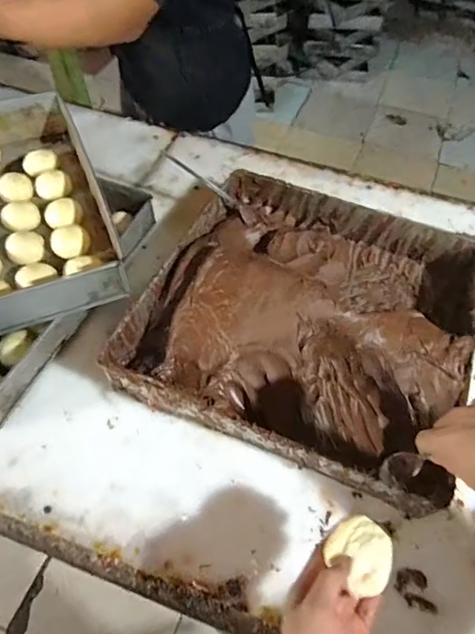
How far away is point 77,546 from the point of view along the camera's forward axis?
0.510 meters

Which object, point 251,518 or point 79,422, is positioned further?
point 79,422

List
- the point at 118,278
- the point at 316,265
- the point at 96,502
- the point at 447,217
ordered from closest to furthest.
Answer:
the point at 96,502 < the point at 118,278 < the point at 316,265 < the point at 447,217

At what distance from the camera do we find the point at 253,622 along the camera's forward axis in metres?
0.471

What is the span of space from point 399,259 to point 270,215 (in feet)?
0.728

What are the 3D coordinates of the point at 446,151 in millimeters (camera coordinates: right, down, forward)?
(1029, -814, 2225)

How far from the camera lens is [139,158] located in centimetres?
87.1

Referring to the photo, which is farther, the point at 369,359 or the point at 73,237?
the point at 73,237

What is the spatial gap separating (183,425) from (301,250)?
1.082 ft

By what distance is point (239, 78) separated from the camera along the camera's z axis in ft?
3.018

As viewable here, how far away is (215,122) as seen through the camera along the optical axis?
3.036 feet

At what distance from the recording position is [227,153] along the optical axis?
887 mm

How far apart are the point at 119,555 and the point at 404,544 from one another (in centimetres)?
30.7

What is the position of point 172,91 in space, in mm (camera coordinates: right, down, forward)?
(-128, -446, 928)

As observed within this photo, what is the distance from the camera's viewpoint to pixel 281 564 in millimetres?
492

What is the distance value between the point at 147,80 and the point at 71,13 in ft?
0.805

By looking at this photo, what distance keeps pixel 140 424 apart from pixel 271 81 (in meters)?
2.188

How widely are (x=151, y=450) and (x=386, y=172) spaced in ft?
6.852

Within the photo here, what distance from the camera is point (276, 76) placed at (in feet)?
7.537

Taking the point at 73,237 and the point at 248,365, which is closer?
the point at 248,365

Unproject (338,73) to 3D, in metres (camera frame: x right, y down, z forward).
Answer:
(0.555, -1.332, 2.517)

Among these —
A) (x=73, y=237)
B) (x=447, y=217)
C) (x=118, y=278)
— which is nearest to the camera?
(x=118, y=278)

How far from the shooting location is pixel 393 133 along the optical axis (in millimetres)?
2305
